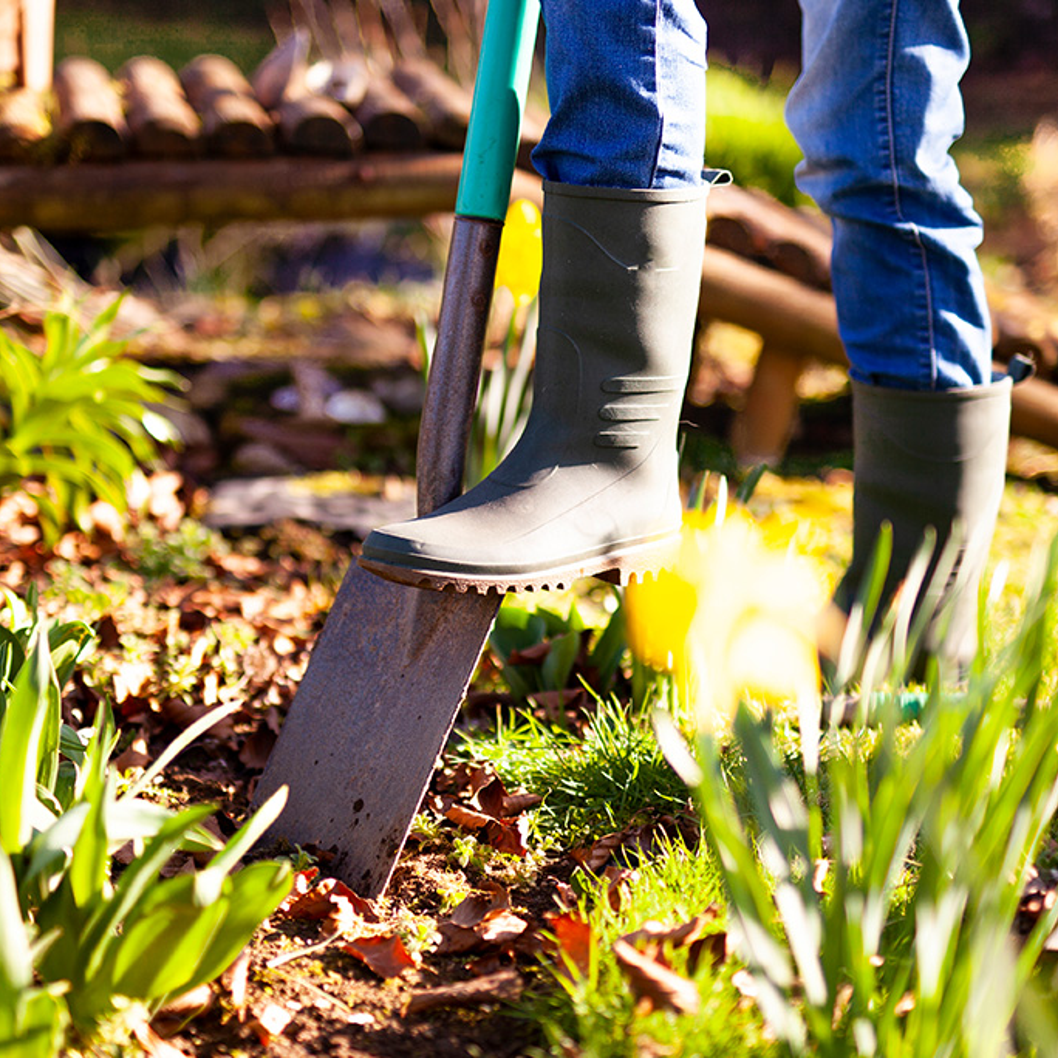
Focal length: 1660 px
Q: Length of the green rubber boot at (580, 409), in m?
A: 0.3 m
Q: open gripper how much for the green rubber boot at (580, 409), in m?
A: 0.1 m
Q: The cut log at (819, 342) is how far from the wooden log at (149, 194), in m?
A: 0.8 m
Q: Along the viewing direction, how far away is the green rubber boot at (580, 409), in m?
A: 1.2 m
